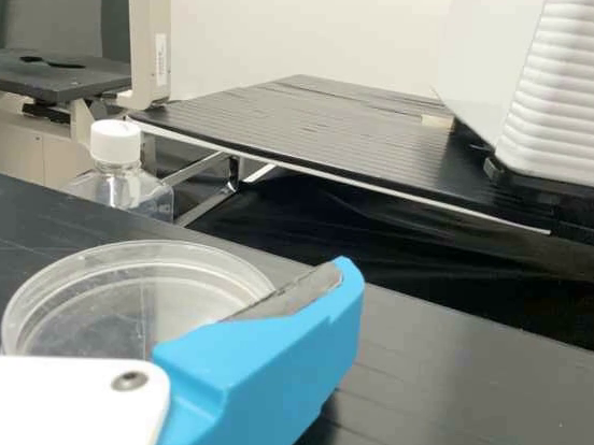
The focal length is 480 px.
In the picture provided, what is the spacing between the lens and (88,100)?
483 millimetres

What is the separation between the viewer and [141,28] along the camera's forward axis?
0.456 m

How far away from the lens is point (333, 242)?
72.0 centimetres

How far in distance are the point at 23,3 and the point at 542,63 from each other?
1.153 metres

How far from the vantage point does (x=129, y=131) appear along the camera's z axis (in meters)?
0.397

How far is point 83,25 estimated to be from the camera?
1226 mm

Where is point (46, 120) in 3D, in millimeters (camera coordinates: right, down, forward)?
(-279, -113, 533)

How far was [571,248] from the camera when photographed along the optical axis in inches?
31.66

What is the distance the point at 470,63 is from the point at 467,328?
1.087 feet

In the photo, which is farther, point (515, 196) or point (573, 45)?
point (515, 196)

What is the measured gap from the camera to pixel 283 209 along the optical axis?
0.793m

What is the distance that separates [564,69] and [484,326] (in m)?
0.164

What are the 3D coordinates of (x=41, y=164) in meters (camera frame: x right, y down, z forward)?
(-0.270, -0.061, 0.506)

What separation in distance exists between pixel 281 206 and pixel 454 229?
29.5 cm

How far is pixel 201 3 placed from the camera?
1.128 meters

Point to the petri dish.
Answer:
(79, 325)

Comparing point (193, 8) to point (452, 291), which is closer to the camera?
point (452, 291)

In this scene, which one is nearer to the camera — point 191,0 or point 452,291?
point 452,291
